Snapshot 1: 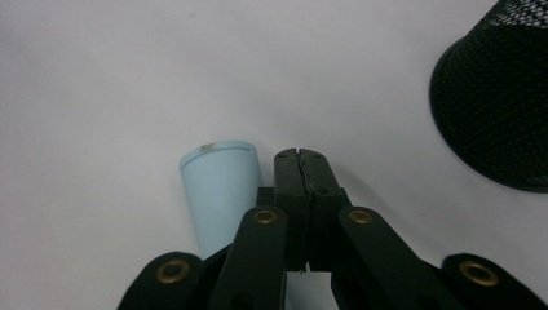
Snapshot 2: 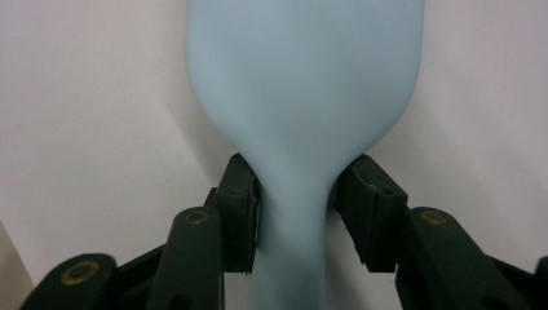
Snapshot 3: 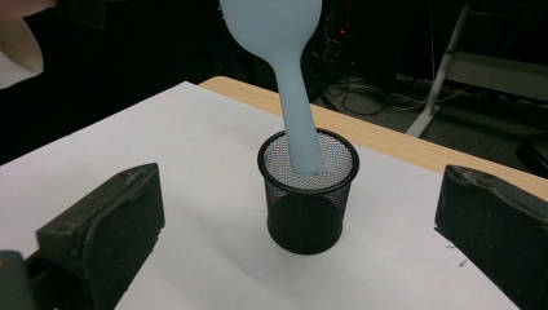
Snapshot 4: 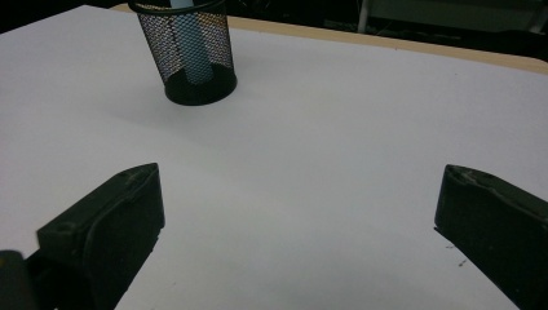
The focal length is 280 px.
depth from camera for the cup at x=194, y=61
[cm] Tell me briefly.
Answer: About 26.6cm from the camera.
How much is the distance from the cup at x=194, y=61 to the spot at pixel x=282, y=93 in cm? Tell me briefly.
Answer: About 9.8cm apart.
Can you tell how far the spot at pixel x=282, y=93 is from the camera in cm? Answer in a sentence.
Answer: The camera is 31.0cm from the spot at pixel x=282, y=93.
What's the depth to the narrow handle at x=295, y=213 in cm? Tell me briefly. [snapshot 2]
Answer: 7.6cm or so.
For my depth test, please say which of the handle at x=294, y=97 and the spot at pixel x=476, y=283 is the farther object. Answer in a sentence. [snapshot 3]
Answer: The spot at pixel x=476, y=283 sits farther back.
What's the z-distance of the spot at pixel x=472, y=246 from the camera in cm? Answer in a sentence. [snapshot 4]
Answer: The depth is 7.5cm.
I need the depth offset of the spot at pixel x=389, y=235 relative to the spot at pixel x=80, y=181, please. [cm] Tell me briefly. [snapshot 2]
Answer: -4.3cm, approximately.
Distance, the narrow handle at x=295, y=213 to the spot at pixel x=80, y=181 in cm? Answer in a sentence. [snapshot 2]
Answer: The distance is about 9.1cm.
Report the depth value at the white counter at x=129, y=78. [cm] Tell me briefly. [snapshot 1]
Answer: Somewhere near 14.4cm.
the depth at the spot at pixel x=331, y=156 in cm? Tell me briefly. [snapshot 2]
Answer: Around 7.5cm.
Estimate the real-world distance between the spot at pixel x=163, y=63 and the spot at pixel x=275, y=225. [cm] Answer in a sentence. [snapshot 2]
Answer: My estimate is 8.4cm.
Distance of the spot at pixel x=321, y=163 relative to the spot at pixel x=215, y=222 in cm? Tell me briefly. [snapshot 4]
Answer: Estimated: 9.7cm.
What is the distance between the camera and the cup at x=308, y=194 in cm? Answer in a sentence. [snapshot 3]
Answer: Its depth is about 22.1cm.
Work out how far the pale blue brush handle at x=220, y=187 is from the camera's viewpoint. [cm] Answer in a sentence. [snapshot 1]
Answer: It's 9.6cm away.
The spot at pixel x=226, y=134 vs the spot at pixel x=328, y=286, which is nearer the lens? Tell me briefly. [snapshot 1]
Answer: Looks like the spot at pixel x=328, y=286.
